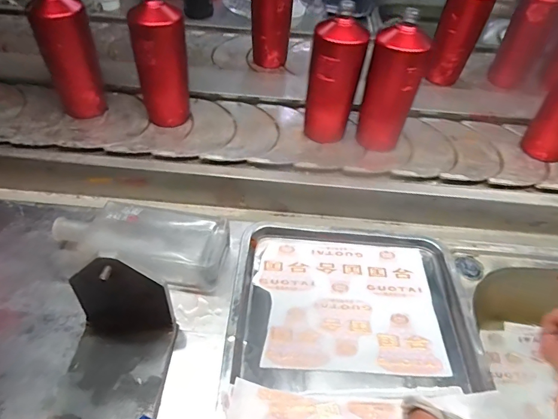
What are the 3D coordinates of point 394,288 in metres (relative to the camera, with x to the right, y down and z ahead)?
(0.149, 0.102, 0.531)

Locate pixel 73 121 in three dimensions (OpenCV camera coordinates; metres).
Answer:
(-0.367, -0.156, 0.724)

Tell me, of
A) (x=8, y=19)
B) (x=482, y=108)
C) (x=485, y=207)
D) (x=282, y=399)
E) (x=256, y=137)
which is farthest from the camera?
(x=8, y=19)

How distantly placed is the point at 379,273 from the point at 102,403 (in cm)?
35.8

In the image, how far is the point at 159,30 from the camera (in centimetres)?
61.4

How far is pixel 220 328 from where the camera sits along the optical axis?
478 millimetres

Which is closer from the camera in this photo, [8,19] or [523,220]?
[523,220]

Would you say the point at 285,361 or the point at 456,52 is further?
the point at 456,52

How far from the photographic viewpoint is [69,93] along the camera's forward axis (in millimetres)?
710

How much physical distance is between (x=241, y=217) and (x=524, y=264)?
0.424 metres

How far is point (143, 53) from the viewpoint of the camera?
0.620 metres

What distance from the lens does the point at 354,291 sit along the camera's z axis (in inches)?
20.58

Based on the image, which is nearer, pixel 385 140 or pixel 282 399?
pixel 282 399

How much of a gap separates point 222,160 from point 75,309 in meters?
0.303

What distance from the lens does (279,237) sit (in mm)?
578

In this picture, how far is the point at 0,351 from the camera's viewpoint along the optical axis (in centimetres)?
43.8

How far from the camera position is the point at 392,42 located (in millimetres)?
595

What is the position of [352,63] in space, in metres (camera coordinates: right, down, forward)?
(0.110, -0.216, 0.613)

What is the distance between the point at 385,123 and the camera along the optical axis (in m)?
0.674

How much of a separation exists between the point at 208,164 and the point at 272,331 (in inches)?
11.32

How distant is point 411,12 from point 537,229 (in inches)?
15.55

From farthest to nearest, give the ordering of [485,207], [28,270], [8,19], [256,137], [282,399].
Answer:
[8,19], [256,137], [485,207], [28,270], [282,399]

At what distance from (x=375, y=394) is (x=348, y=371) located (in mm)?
36
